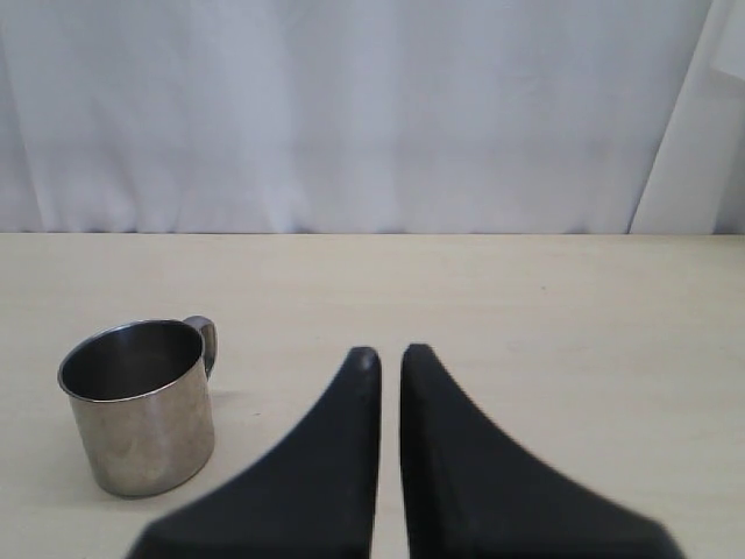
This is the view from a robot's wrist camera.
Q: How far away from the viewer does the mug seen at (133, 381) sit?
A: Around 0.403 m
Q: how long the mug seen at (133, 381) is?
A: Around 0.110 m
